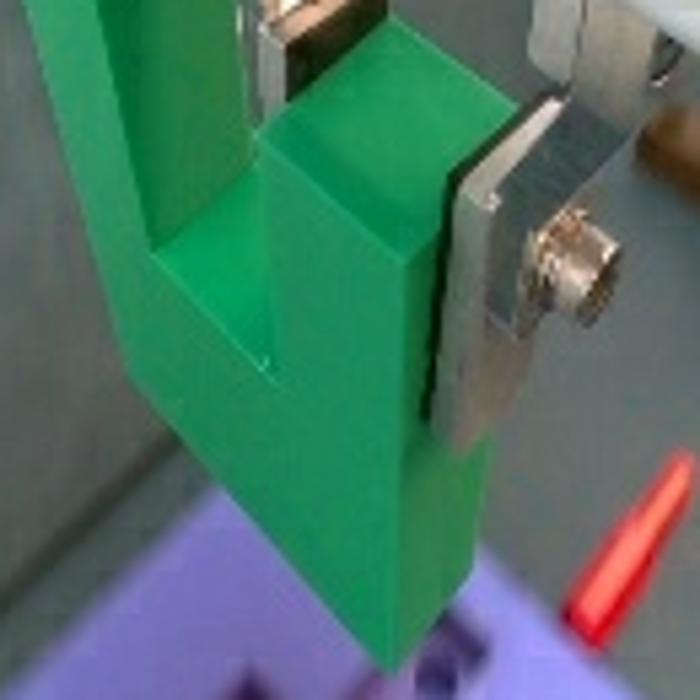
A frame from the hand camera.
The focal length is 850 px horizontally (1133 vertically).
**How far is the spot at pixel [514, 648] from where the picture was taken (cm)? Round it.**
34

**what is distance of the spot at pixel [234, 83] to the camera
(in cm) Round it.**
18

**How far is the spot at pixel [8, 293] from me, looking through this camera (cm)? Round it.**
42

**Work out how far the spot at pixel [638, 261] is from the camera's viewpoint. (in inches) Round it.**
22

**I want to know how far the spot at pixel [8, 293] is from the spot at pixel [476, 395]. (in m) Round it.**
0.35

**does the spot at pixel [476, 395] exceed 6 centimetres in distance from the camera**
Yes

